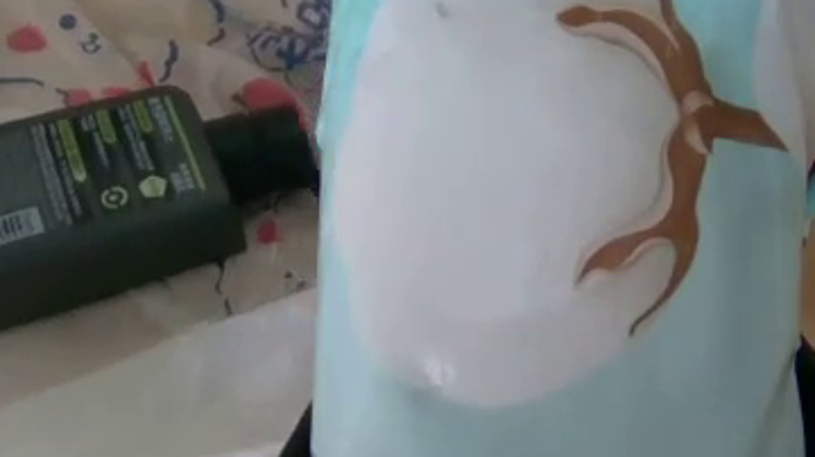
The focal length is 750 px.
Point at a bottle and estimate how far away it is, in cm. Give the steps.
Location: (71, 202)
Opposite edges: (80, 106), (126, 289)
Span in pixels = √((126 - 80)² + (289 - 106)²) = 189 px
Actual span ≈ 6.7 cm
Distance from the camera = focal length · actual span / span in pixels = 750 · 6.7 / 189 = 26.6 cm
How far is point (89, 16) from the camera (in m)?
0.326
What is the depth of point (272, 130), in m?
0.281
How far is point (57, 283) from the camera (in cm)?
24.9
